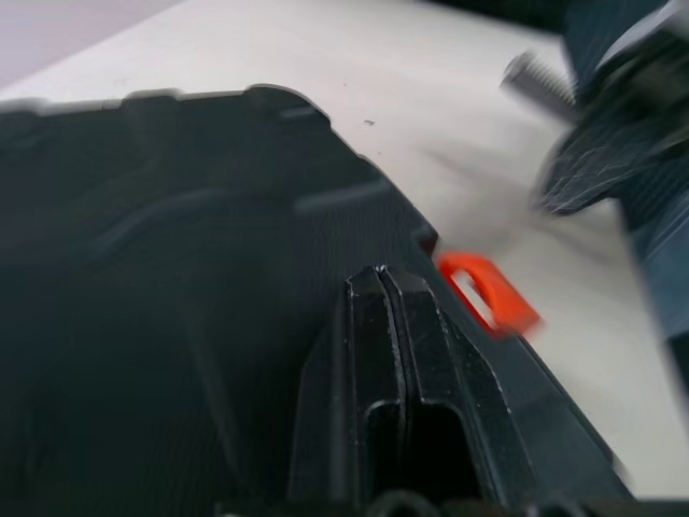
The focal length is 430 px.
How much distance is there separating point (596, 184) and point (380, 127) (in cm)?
19.0

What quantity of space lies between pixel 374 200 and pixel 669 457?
0.160 metres

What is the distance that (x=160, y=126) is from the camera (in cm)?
13.3

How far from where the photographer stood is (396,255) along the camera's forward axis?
123 mm

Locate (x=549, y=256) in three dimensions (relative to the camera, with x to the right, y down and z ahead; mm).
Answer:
(120, -1, 249)

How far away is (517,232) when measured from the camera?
0.852 feet

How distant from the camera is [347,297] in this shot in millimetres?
78

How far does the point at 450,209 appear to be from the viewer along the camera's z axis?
0.262m

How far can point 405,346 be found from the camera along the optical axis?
0.216ft

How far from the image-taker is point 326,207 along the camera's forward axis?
128 mm

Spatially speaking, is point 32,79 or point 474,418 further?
point 32,79

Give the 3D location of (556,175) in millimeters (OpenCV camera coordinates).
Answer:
(78, -31, 157)

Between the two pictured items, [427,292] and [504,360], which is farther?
[504,360]

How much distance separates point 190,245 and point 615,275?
0.242m

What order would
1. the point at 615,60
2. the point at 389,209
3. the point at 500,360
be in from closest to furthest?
the point at 500,360 → the point at 389,209 → the point at 615,60

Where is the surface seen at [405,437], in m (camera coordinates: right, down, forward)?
(0.009, 0.025, 0.060)

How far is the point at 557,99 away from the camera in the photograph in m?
0.187

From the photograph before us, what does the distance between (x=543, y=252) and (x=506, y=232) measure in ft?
0.078

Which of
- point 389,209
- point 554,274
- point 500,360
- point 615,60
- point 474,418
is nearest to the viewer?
point 474,418

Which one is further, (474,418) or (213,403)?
(213,403)

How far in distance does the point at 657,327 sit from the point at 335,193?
20.0 centimetres

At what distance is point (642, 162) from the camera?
156mm

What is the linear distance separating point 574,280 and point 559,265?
0.47 inches
